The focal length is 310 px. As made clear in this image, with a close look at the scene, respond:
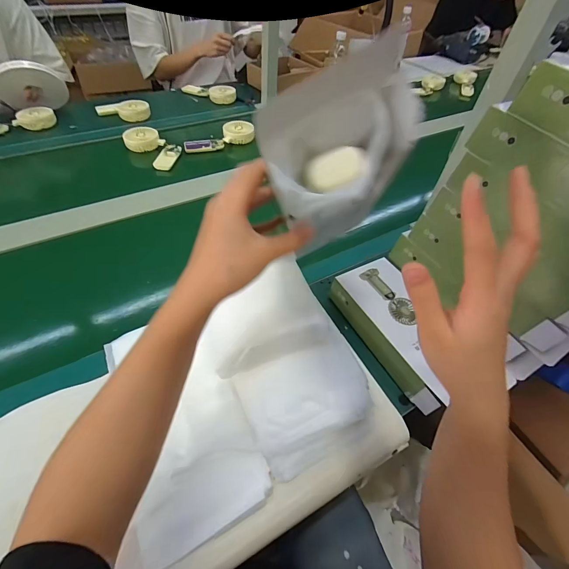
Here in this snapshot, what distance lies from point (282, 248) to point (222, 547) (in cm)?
31.7

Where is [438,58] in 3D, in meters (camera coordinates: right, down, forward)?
(0.756, -1.111, 1.517)

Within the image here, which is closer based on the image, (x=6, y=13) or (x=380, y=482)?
(x=380, y=482)

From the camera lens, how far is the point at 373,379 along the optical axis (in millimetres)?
447

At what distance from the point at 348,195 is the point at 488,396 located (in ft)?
0.571

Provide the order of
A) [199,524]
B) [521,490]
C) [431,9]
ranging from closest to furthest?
1. [199,524]
2. [521,490]
3. [431,9]

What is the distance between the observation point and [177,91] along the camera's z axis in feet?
3.620

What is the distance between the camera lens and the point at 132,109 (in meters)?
0.896

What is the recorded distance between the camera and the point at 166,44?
1.174 m

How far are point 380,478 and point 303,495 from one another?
1.771 ft

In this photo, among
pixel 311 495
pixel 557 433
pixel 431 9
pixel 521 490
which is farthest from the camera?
pixel 431 9

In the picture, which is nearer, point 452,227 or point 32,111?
point 452,227

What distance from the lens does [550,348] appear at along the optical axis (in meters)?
0.367

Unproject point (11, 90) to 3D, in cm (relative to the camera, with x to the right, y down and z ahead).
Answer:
(-74.1, -52.6, 83.7)

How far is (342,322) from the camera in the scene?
50.2 cm

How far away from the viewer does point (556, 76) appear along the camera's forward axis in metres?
0.283

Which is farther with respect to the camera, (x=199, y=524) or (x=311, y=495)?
(x=311, y=495)

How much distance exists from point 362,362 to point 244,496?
0.763 ft

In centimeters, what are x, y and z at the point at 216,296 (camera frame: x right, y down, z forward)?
(-5.3, 0.9, 23.9)

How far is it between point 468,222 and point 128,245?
3.761 ft

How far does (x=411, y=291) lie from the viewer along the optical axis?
213 mm

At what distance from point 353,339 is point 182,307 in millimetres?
317

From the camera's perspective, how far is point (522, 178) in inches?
7.85
